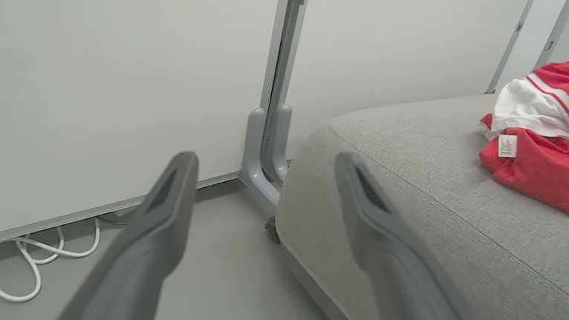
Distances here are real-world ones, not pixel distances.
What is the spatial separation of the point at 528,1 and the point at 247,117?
120.6cm

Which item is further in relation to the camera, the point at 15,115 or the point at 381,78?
the point at 381,78

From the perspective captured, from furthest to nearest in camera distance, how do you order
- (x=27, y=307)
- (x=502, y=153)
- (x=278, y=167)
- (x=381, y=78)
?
1. (x=381, y=78)
2. (x=278, y=167)
3. (x=27, y=307)
4. (x=502, y=153)

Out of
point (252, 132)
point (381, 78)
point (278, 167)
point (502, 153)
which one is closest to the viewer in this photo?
point (502, 153)

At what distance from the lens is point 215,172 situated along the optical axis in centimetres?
81.8

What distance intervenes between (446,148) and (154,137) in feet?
1.639

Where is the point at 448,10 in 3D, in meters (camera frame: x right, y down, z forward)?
(0.479, -0.436, 1.031)

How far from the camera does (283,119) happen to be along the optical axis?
858 mm

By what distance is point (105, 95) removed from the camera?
1.896ft

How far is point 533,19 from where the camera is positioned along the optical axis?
129.7 centimetres

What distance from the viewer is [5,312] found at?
1.830ft

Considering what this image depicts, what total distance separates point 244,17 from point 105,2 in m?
0.244

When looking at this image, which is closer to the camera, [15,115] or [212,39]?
[15,115]

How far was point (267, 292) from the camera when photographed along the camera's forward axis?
27.05 inches

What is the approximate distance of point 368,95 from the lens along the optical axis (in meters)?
1.022

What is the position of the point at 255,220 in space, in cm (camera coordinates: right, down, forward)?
(-6.7, 13.8, 84.7)

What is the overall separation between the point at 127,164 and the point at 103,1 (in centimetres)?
29.2

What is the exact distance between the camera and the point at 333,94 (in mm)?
931

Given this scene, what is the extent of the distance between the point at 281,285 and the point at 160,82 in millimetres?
437

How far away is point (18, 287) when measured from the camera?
23.41 inches

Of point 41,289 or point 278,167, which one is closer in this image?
point 41,289

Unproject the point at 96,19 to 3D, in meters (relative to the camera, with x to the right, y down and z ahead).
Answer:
(-0.277, -0.207, 0.513)

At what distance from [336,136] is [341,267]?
187 mm
